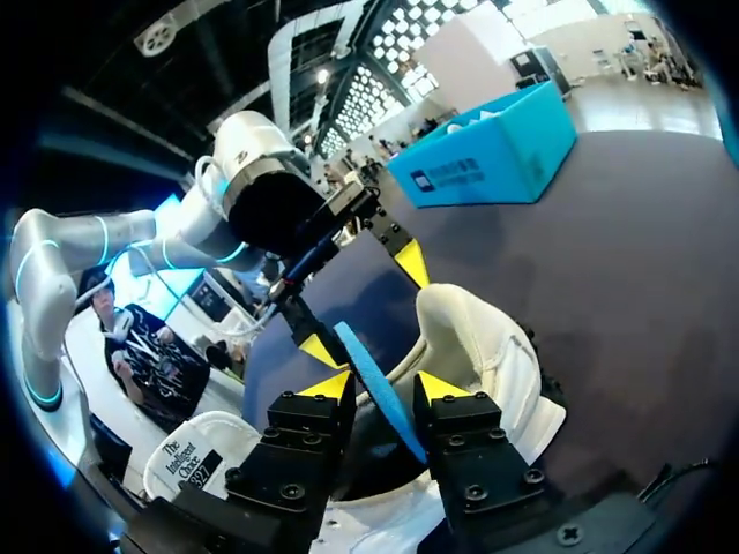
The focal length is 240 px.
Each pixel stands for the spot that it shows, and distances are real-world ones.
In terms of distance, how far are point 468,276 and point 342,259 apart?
1.604ft

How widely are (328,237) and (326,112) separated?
334.15 inches

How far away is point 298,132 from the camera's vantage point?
636.9 cm

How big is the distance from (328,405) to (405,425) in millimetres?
34

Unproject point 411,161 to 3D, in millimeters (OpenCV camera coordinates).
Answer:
(54, -258, 464)

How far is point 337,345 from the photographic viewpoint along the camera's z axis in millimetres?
186

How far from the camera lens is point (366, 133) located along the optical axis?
5830mm

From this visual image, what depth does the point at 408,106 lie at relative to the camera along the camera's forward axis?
514.7 centimetres

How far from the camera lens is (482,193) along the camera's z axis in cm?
38.1

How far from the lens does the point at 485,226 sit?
13.64 inches

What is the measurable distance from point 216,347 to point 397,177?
11.483 feet

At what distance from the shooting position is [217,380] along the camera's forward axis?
0.999 metres

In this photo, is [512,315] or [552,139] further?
[552,139]

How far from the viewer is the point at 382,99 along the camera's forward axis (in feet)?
17.494

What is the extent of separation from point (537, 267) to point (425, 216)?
34.8cm

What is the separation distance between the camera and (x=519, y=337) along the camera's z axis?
3.96 inches

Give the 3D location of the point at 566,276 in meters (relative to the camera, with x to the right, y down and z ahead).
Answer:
(0.177, -0.007, 0.191)

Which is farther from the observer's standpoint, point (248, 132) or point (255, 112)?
point (255, 112)

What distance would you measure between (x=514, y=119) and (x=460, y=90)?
18.528ft

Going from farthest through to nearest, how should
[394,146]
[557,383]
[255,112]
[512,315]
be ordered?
1. [394,146]
2. [255,112]
3. [512,315]
4. [557,383]

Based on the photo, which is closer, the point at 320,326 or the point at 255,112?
the point at 320,326

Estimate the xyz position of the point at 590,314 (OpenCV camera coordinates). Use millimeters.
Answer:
(171, 26, 149)

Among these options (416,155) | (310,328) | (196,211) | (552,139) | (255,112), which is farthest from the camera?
(416,155)
